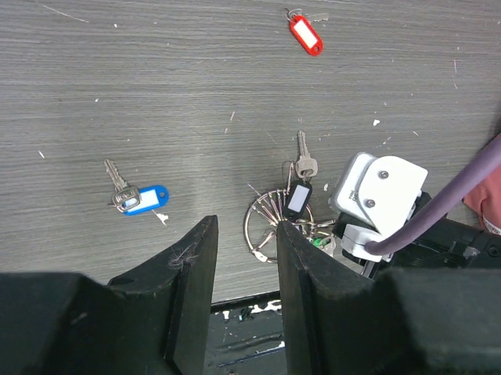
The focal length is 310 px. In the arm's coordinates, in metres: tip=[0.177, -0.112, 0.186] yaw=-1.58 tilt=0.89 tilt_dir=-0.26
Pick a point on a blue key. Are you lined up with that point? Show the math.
Blue key: at (153, 195)
Going straight down, the gripper lands at: (197, 199)
Gap right in the image ≈ -0.044 m
Gap up in the image ≈ 0.005 m
Image right, in the arm's axes = (cos(yaw), sin(yaw)) = (cos(-1.58), sin(-1.58)) = (-0.009, -1.000)
Image up, in the arm's axes = (-sin(yaw), cos(yaw)) = (1.000, -0.009)
Move = gap right · image right + gap up · image up = -0.044 · (-0.009, -1.000) + 0.005 · (1.000, -0.009) = (0.005, 0.044) m
Goal = tip + move = (0.177, -0.112) + (0.005, 0.044) = (0.182, -0.068) m
Distance to move = √(0.005² + 0.044²) = 0.044 m
Lined up (within 0.02 m)? 0.044 ≥ 0.02, so no
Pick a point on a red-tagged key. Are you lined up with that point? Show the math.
Red-tagged key: at (301, 29)
Going straight down, the gripper lands at: (197, 199)
Gap right in the image ≈ 0.112 m
Gap up in the image ≈ 0.190 m
Image right, in the arm's axes = (cos(yaw), sin(yaw)) = (cos(-1.58), sin(-1.58)) = (-0.009, -1.000)
Image up, in the arm's axes = (-sin(yaw), cos(yaw)) = (1.000, -0.009)
Move = gap right · image right + gap up · image up = 0.112 · (-0.009, -1.000) + 0.190 · (1.000, -0.009) = (0.189, -0.114) m
Goal = tip + move = (0.177, -0.112) + (0.189, -0.114) = (0.366, -0.226) m
Distance to move = √(0.189² + (-0.114)²) = 0.221 m
Lined up (within 0.02 m)? 0.221 ≥ 0.02, so no
